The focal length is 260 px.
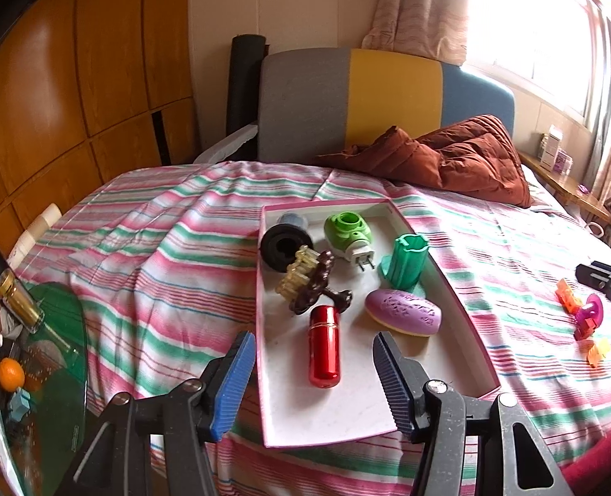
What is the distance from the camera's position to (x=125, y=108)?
75.1 centimetres

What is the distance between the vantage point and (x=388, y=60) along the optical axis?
0.783 m

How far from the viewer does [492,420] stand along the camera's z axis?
1.96 inches

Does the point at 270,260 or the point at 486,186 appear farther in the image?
the point at 486,186

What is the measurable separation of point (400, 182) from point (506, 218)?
0.823ft

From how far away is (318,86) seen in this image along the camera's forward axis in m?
0.889

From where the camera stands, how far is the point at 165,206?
17.37 inches

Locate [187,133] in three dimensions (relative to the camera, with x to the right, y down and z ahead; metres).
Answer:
(-0.656, -0.648, 1.215)

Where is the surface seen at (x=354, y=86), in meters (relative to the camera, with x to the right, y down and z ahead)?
(0.188, -0.651, 0.857)

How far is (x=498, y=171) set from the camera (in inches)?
18.72

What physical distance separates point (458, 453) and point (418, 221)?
373 mm

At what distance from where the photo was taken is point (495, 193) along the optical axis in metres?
0.448

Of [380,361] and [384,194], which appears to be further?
[384,194]

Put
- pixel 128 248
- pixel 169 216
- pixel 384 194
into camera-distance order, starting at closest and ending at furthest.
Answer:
pixel 128 248 → pixel 169 216 → pixel 384 194

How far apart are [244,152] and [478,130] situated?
3.091ft

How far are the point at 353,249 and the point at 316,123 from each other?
854mm

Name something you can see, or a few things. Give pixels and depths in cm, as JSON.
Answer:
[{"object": "striped bedspread", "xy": [170, 244], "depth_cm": 33.6}]

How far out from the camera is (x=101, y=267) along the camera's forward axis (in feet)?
1.019
